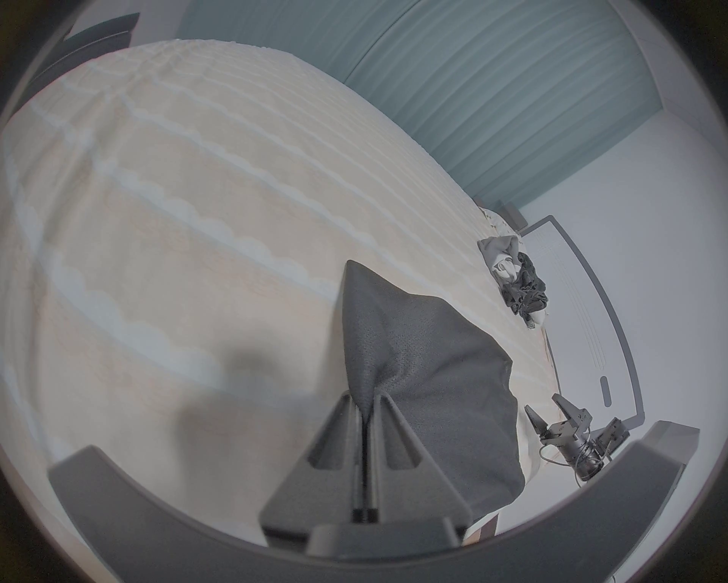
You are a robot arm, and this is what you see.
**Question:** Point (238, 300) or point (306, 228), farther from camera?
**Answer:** Point (306, 228)

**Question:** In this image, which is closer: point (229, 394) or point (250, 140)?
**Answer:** Point (229, 394)

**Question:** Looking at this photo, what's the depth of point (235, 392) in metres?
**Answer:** 0.078 meters

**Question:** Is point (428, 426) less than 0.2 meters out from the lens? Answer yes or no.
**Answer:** Yes

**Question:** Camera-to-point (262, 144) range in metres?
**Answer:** 0.164 meters

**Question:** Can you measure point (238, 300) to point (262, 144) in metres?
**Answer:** 0.177 meters

